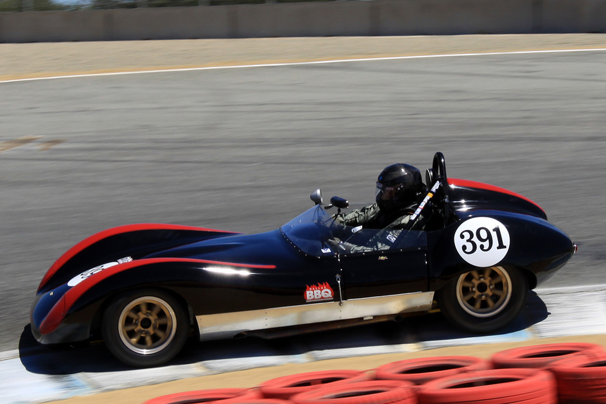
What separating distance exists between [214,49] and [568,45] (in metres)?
8.33

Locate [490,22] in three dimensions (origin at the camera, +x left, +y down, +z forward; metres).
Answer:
(-4.29, -4.12, 26.11)

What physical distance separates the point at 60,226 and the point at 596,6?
17519 mm

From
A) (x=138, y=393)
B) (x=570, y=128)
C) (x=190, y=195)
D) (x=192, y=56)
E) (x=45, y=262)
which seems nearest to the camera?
(x=138, y=393)

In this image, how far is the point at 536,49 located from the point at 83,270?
1669cm

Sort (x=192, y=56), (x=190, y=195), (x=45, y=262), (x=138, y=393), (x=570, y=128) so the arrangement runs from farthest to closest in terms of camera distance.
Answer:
(x=192, y=56), (x=570, y=128), (x=190, y=195), (x=45, y=262), (x=138, y=393)

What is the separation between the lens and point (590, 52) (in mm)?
21077

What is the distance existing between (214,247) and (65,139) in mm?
8234

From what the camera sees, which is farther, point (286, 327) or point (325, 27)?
point (325, 27)

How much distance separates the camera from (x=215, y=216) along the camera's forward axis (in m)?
10.3

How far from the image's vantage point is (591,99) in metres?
15.9

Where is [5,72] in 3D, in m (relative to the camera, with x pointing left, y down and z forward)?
(6.49, -2.83, 25.16)

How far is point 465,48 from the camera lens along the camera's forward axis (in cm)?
2361

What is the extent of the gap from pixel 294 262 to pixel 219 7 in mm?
23036

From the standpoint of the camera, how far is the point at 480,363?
20.5 feet

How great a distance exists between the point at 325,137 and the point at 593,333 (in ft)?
23.2

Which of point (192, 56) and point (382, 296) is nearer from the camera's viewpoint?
point (382, 296)

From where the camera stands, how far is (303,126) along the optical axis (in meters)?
15.0

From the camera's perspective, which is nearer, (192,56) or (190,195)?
(190,195)

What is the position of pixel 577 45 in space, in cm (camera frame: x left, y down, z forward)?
(-551, -315, 2282)

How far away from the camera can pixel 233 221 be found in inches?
395

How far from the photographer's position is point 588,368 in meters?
5.65

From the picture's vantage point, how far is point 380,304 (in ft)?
24.2
